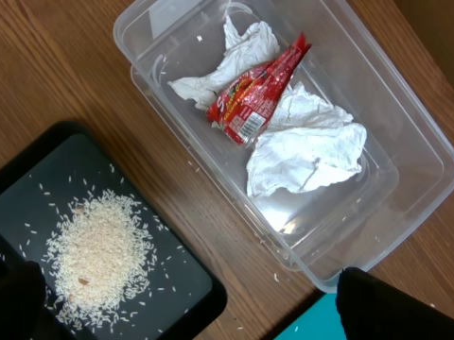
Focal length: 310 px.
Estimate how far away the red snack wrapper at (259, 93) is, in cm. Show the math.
True size ≈ 12.7 cm
Opposite edges: (223, 130), (310, 44)
Apparent size = √((310 - 223)² + (130 - 44)²) = 122 px
Depth = focal length × true size / apparent size = 310 × 12.7 / 122 = 32.3 cm
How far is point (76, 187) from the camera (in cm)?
35.2
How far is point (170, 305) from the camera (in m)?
0.367
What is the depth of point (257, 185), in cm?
36.4
